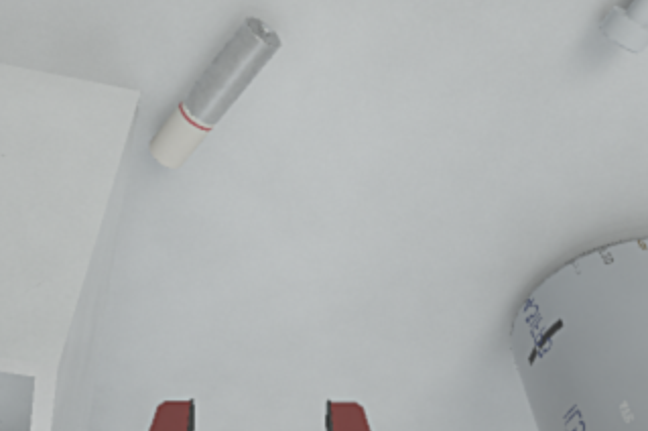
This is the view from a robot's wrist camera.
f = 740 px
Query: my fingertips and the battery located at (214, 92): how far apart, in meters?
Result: 0.080
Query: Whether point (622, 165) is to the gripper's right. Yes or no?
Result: yes
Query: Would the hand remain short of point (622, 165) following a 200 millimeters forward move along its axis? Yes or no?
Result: no
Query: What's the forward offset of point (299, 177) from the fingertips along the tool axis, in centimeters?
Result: 8.9
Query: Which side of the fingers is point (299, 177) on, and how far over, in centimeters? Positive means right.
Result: 1.0
